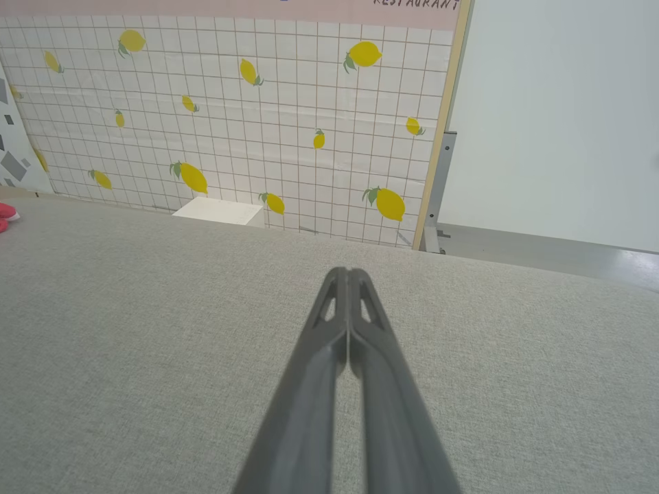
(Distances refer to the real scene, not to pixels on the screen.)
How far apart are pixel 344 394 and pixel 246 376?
3.09 inches

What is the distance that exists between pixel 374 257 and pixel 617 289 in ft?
0.99

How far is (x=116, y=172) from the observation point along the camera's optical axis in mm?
1074

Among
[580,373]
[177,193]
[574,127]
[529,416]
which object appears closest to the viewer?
[529,416]

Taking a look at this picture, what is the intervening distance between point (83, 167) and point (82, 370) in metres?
1.09

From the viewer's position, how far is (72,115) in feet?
3.28

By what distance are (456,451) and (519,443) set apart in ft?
0.15

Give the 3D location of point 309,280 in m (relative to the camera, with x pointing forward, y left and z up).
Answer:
(0.369, 0.020, -0.036)

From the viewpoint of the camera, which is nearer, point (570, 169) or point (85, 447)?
point (85, 447)

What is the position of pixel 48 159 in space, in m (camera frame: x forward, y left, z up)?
(1.110, 0.927, 0.289)

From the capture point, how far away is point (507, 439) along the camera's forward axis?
0.23m

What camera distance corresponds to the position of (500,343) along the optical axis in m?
0.30

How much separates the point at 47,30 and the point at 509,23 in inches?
46.94

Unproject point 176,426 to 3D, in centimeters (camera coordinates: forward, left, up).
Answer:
(22.9, 10.3, -12.1)

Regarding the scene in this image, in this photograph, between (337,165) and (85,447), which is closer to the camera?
(85,447)

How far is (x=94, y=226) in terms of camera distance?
45.6 cm

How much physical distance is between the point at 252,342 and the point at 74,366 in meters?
0.14

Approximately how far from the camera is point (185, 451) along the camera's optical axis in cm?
21.8

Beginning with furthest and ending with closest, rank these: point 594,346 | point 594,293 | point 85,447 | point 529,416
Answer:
point 594,293 > point 594,346 > point 529,416 > point 85,447

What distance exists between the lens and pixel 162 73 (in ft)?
2.85

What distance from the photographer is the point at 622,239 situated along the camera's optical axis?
100.3 cm

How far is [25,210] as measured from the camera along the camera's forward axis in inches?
19.65

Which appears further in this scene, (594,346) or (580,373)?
(594,346)
